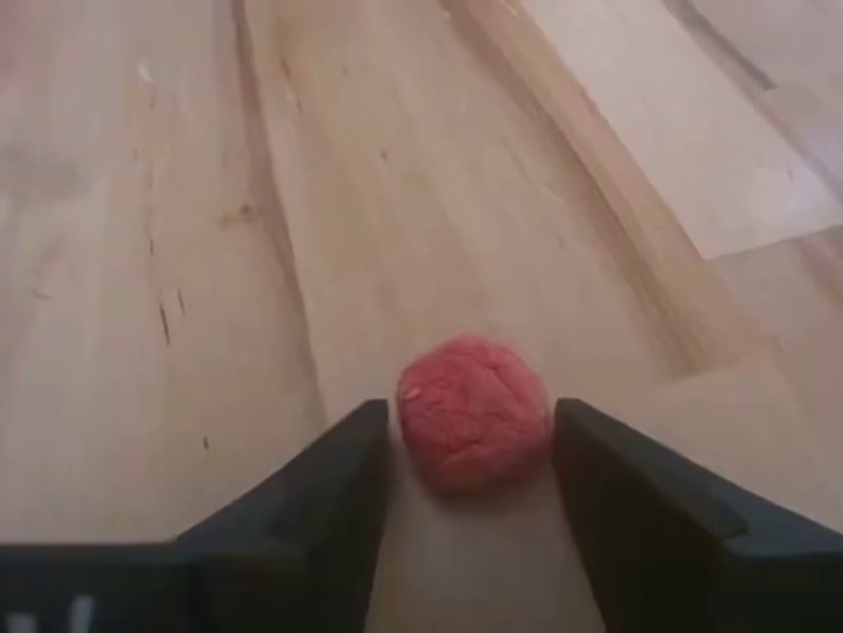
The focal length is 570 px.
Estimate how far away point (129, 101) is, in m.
0.16
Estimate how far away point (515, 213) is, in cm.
13.1
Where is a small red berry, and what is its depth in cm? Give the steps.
Pixel: (448, 442)
Edges: (453, 338), (493, 485)
Apparent size = √((493 - 453)² + (485 - 338)²) = 152 px
Physical size ≈ 2.6 cm
Depth = focal length × physical size / apparent size = 570 × 2.6 / 152 = 9.8 cm
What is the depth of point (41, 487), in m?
0.10
